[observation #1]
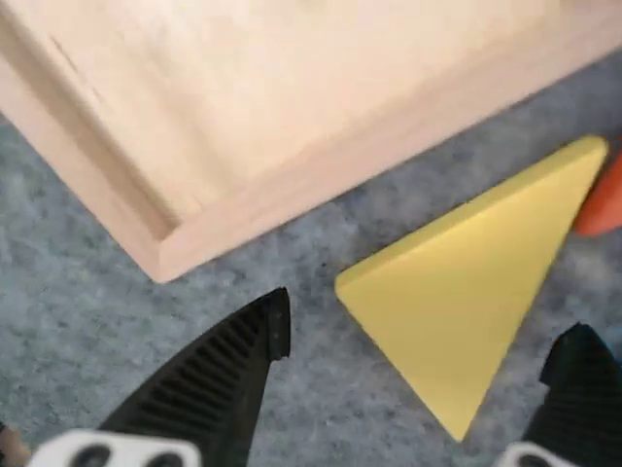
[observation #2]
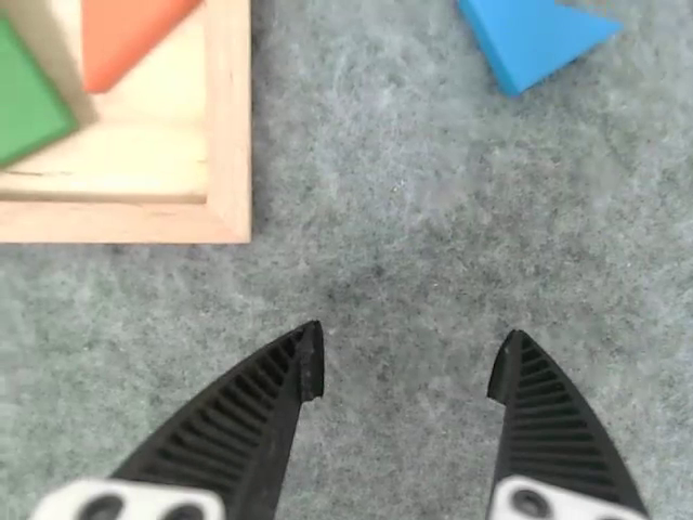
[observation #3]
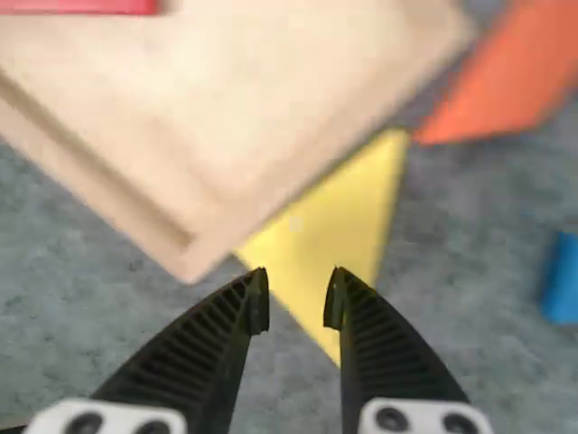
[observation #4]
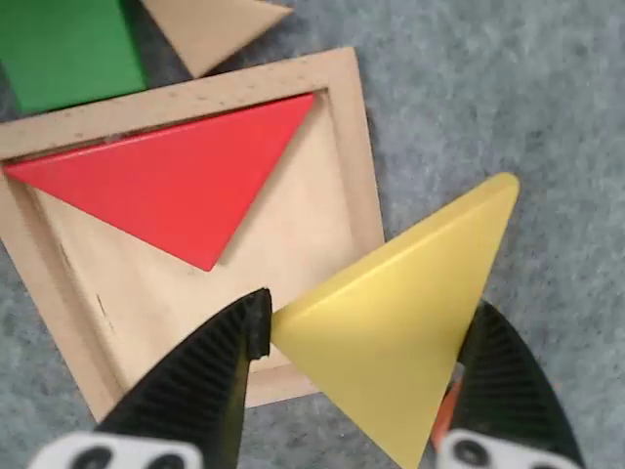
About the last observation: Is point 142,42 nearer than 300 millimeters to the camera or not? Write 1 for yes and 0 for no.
1
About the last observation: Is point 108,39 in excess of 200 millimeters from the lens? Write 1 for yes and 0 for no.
0
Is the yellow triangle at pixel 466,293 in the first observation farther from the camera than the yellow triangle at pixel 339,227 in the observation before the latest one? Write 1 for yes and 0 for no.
0
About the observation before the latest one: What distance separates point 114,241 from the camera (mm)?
147 millimeters
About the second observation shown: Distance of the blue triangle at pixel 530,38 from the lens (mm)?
129 millimeters
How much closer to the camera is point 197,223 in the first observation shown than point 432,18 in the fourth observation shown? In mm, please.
31 millimeters
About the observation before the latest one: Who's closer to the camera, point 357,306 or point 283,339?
point 357,306
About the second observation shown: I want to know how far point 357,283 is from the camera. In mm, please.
138 millimeters
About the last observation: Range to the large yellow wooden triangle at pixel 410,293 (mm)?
109 millimeters
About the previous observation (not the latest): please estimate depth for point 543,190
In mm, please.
142 millimeters
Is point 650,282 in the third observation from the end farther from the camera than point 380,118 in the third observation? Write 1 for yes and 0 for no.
1
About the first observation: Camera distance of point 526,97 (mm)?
96 millimeters
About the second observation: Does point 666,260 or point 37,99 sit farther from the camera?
point 666,260
